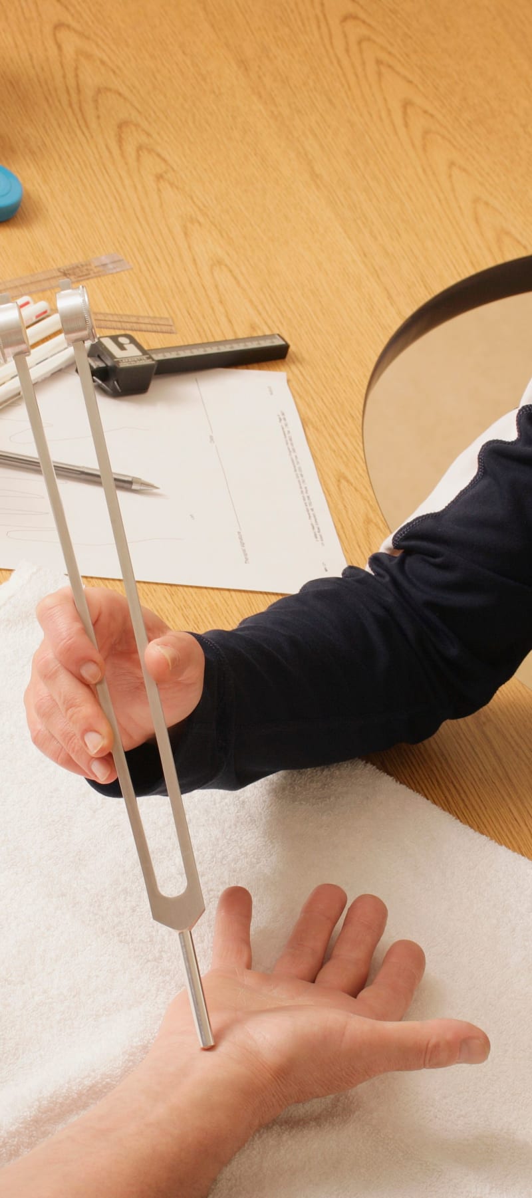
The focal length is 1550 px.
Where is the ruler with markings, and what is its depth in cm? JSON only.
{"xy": [133, 322], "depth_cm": 100.5}
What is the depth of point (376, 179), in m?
1.167
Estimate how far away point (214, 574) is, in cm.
87.4
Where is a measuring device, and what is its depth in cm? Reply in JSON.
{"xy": [144, 364], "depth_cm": 94.7}
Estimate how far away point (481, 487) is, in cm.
86.8
